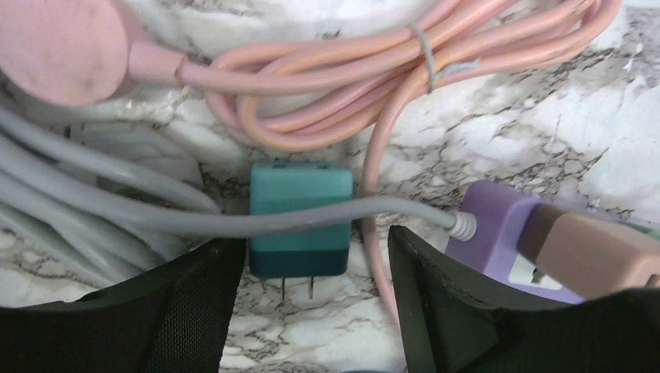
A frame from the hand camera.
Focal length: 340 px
Prompt: Which is further into the scene, the spot at (131, 97) or the spot at (61, 68)?
(A) the spot at (131, 97)
(B) the spot at (61, 68)
Response: (A)

Prompt: How far is the spot at (360, 30) from where the picture was taken?
(A) 0.142 m
(B) 0.287 m
Response: (A)

Prompt: How far is the spot at (394, 274) from me, looking through this camera?
(A) 0.135 m
(B) 0.082 m
Response: (A)

Prompt: Estimate depth: the spot at (642, 77).
(A) 0.338 m
(B) 0.093 m
(C) 0.178 m
Response: (C)

